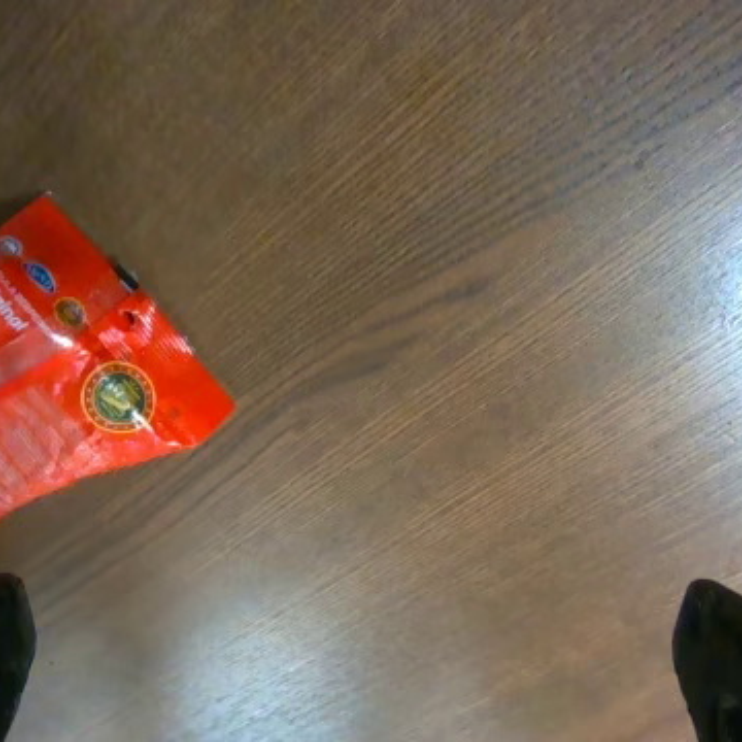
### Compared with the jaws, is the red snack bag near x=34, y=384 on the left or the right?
Left.

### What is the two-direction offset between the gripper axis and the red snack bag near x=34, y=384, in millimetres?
Left: 122 millimeters, down: 40 millimeters.

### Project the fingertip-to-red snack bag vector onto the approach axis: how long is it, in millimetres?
157 millimeters.

